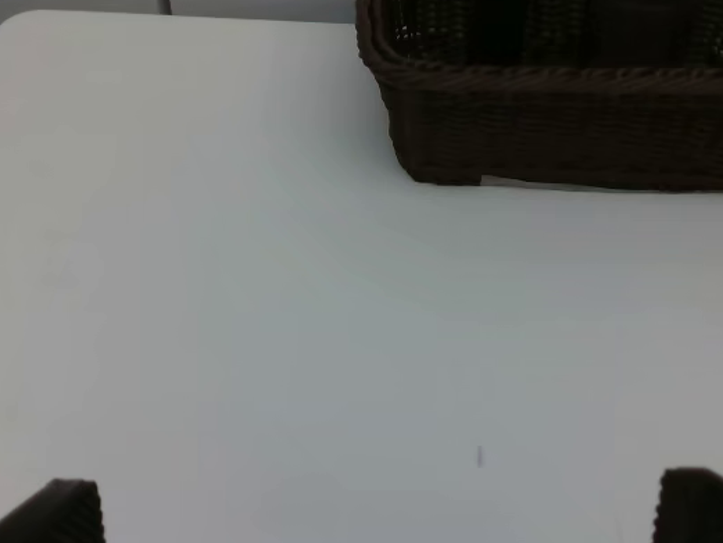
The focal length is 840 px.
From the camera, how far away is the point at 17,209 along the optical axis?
20.27 inches

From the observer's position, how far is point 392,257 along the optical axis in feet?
1.64

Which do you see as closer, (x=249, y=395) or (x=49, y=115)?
(x=249, y=395)

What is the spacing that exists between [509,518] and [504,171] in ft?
0.73

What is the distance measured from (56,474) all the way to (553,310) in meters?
0.28

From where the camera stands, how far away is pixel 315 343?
0.46 meters

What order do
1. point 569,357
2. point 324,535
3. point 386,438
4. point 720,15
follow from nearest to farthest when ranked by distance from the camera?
point 324,535 → point 386,438 → point 569,357 → point 720,15

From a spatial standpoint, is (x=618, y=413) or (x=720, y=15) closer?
(x=618, y=413)

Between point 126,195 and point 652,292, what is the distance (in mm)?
322

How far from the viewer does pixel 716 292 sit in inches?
19.39

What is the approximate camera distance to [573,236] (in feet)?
1.70

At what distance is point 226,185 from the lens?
536mm

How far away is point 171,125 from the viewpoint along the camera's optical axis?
0.57 metres

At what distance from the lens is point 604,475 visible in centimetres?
41.2

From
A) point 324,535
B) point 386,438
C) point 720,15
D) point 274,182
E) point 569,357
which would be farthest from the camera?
point 720,15

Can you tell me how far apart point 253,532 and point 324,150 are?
26.7 centimetres

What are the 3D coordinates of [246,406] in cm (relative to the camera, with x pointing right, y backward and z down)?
(-5.9, -43.0, 6.9)

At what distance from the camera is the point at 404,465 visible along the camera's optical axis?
16.20 inches

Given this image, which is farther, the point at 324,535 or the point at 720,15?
the point at 720,15

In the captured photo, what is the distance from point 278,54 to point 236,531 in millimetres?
369

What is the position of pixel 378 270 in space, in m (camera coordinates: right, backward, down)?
(0.010, -0.495, -0.001)

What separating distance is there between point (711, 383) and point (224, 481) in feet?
0.85

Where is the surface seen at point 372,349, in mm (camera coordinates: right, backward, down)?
(6, -457, 42)
